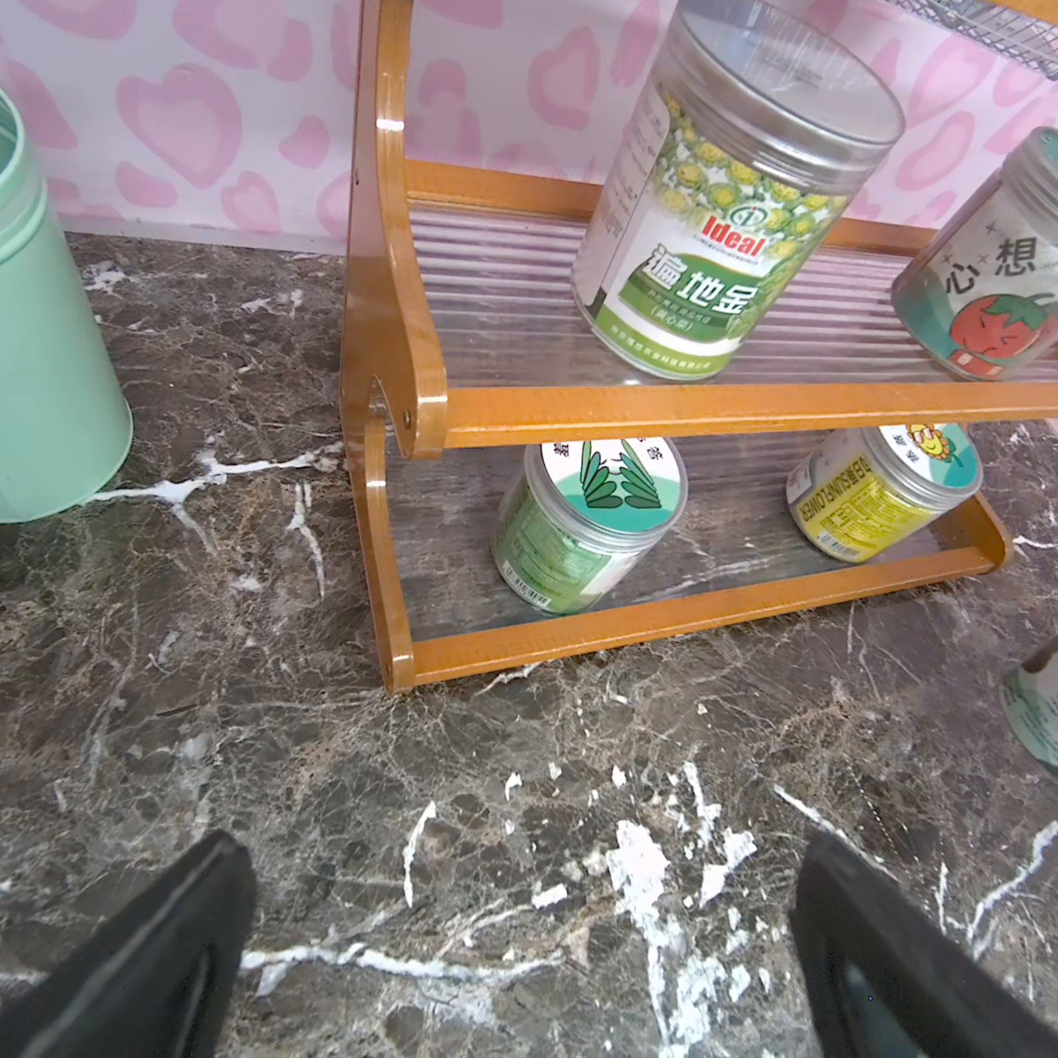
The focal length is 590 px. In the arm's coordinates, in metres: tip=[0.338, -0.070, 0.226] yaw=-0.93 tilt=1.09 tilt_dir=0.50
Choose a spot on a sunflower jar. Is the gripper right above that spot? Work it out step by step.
Sunflower jar: at (763, 130)
Where the gripper would land: (393, 926)
Error right in the picture ≈ 0.063 m
Error up in the picture ≈ 0.179 m
Picture right, in the arm's axes = (cos(yaw), sin(yaw)) = (cos(-0.93), sin(-0.93)) = (0.598, -0.802)
Picture up, in the arm's axes = (-sin(yaw), cos(yaw)) = (0.802, 0.598)
Move = error right · picture right + error up · picture up = 0.063 · (0.598, -0.802) + 0.179 · (0.802, 0.598) = (0.181, 0.057) m
Goal = tip + move = (0.338, -0.070) + (0.181, 0.057) = (0.519, -0.013) m
Distance to move = √(0.181² + 0.057²) = 0.190 m
Lined up (within 0.02 m)? 0.190 ≥ 0.02, so no
